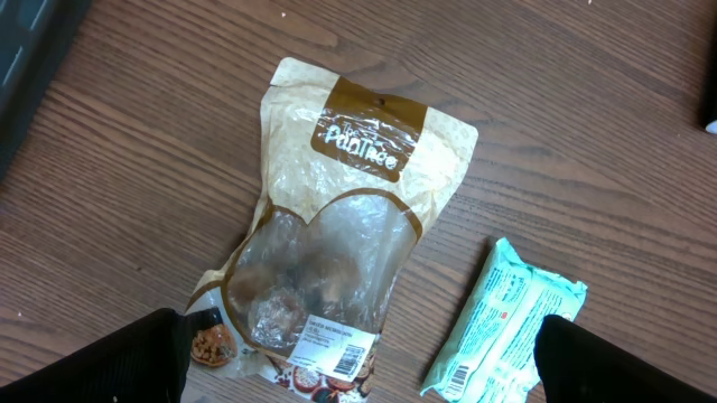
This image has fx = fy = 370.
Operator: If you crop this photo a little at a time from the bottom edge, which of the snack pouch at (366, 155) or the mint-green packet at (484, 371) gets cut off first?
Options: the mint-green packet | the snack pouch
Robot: the mint-green packet
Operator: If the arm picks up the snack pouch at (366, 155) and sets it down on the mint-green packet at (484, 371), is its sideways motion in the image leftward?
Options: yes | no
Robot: no
